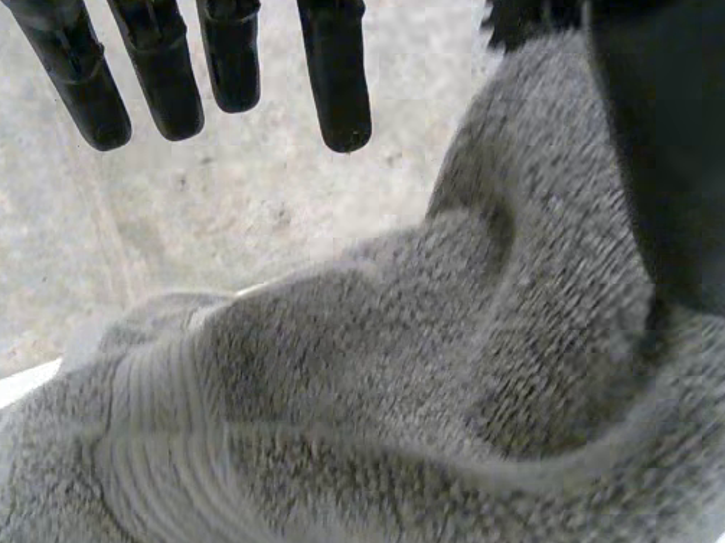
**Question:** I'd like to know the distance between pixel x=101, y=179 and pixel x=398, y=127. In centimeters, please.
**Answer:** Approximately 43.1 centimetres

**Question:** How far into the scene is pixel x=278, y=189, counting from the camera in centimeters?
**Answer:** Approximately 73.9 centimetres

**Question:** Is pixel x=123, y=48 more remote from the camera than pixel x=436, y=115?
**Answer:** Nope

**Question:** Determine whether pixel x=398, y=127 is positioned farther from the camera than pixel x=101, y=179.
**Answer:** Yep

**Question:** What's the range from the camera to pixel x=176, y=199 in centimeters?
**Answer:** Approximately 66.3 centimetres

**Question:** Estimate how far from the lens pixel x=43, y=172 is. In centimeters, please.
**Answer:** Approximately 58.1 centimetres

